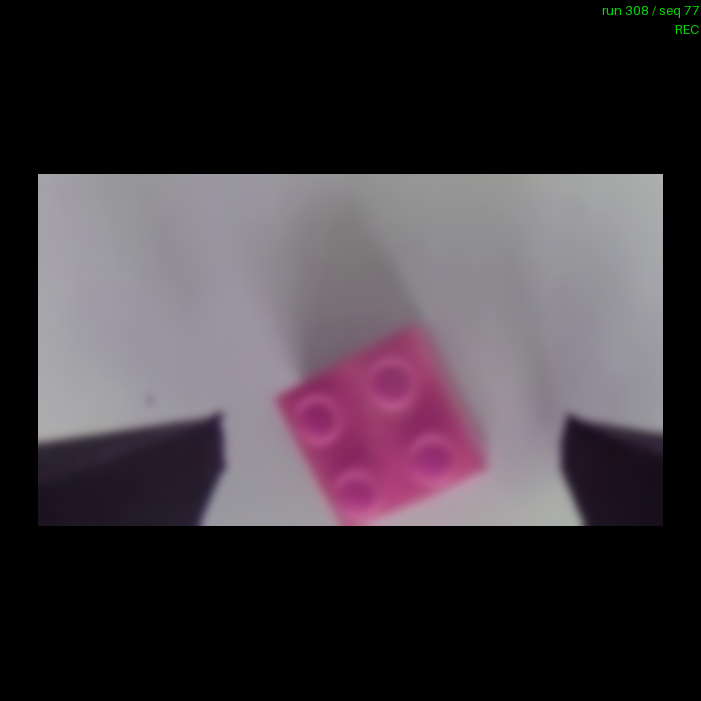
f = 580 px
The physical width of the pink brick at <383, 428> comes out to 3.2 cm.
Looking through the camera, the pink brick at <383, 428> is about 10.8 cm away.
